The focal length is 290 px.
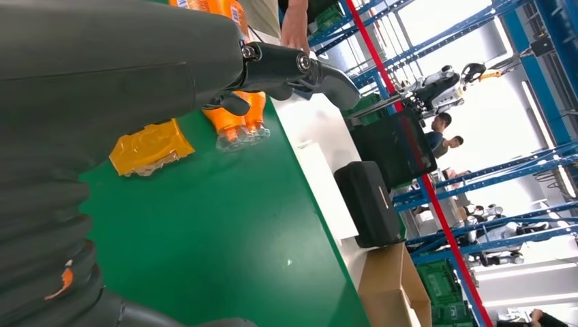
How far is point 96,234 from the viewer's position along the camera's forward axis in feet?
0.969
